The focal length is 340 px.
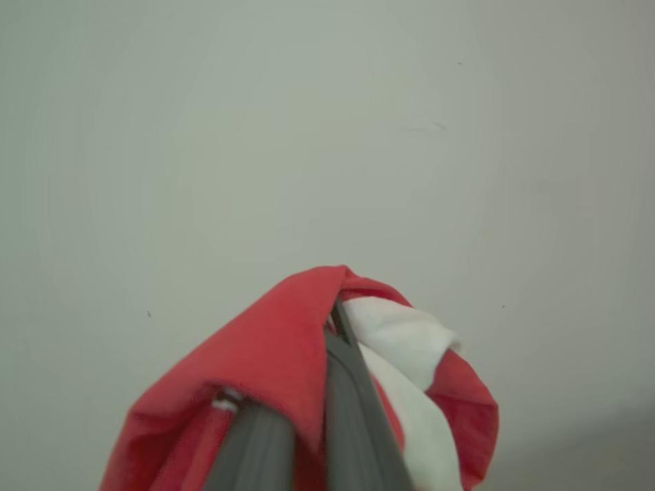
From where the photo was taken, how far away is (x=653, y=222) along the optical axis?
627mm

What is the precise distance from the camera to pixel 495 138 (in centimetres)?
55.3

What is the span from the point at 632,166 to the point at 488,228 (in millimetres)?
325

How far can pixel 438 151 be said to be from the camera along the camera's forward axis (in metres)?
0.523

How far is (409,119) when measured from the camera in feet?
1.649

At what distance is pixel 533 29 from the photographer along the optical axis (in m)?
0.547

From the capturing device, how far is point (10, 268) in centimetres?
36.9

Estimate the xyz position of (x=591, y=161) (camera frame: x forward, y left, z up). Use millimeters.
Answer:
(616, -487, 155)

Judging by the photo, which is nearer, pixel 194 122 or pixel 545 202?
pixel 194 122

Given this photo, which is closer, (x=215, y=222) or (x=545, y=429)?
(x=215, y=222)

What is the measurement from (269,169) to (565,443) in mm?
738

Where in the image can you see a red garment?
[265, 355]

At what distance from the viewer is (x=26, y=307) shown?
14.84 inches

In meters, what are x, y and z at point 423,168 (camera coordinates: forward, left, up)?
(0.519, -0.147, 0.117)

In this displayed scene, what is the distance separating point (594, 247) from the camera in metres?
0.622

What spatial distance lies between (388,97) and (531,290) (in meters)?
0.416

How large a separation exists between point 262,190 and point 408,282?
0.262 m
